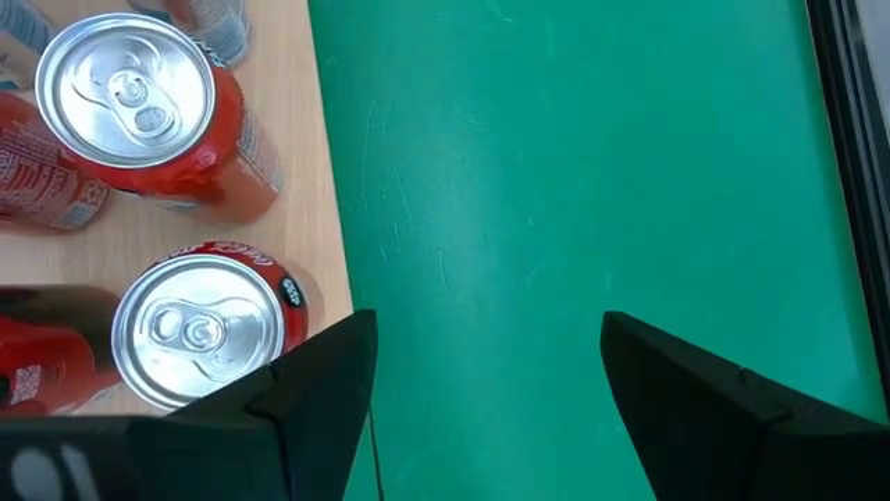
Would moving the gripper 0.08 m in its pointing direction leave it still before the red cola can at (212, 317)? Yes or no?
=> No
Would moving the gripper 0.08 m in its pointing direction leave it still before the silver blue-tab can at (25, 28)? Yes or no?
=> Yes
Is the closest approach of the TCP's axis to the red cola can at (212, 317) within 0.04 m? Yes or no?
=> No
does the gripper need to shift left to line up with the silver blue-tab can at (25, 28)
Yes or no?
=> Yes
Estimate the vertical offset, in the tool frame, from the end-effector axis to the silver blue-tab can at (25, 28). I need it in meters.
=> up by 0.083
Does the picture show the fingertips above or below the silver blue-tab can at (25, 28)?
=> Below
